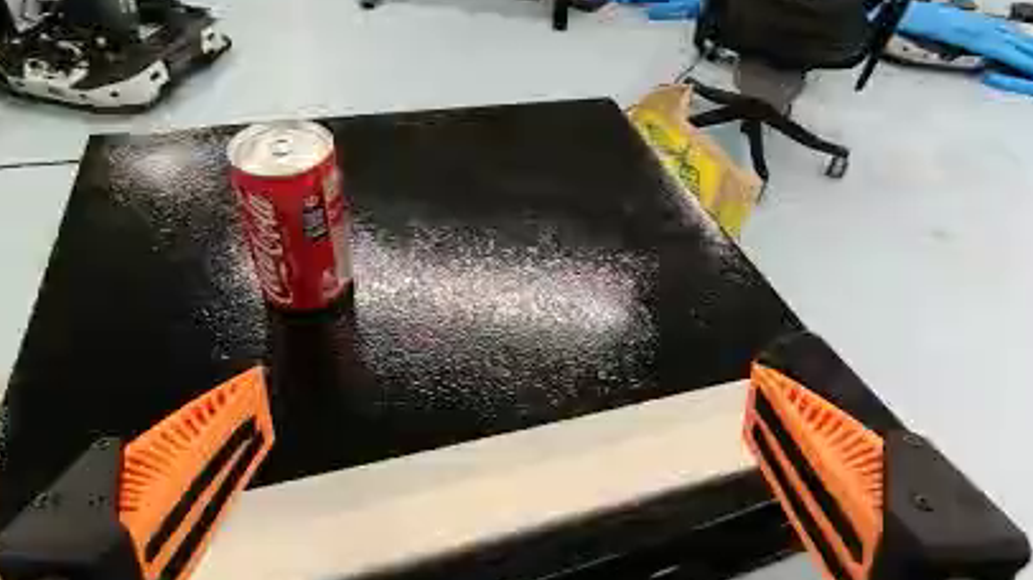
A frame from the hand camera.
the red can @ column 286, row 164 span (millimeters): 111
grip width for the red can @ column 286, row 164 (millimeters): 56
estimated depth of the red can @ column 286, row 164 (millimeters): 314
